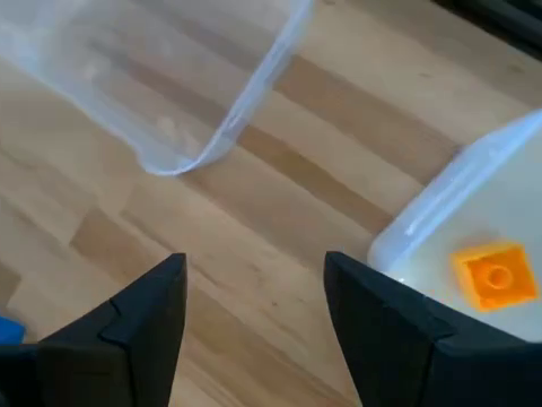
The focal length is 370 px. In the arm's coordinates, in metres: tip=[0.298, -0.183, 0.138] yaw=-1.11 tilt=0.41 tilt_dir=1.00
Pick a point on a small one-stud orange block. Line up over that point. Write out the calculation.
Small one-stud orange block: pixel (497, 283)
Where the gripper would land: (286, 228)
Offset right in the picture ≈ 0.122 m
Offset up in the picture ≈ -0.028 m
Picture right, in the arm's axes = (cos(yaw), sin(yaw)) = (cos(-1.11), sin(-1.11)) = (0.445, -0.896)
Picture up, in the arm's axes = (-sin(yaw), cos(yaw)) = (0.896, 0.445)
Move = offset right · picture right + offset up · picture up = 0.122 · (0.445, -0.896) + (-0.028) · (0.896, 0.445) = (0.029, -0.122) m
Goal = tip + move = (0.298, -0.183) + (0.029, -0.122) = (0.327, -0.305) m
Distance to move = √(0.029² + (-0.122)²) = 0.125 m
Lined up to begin with (within 0.02 m)? 0.125 ≥ 0.02, so no
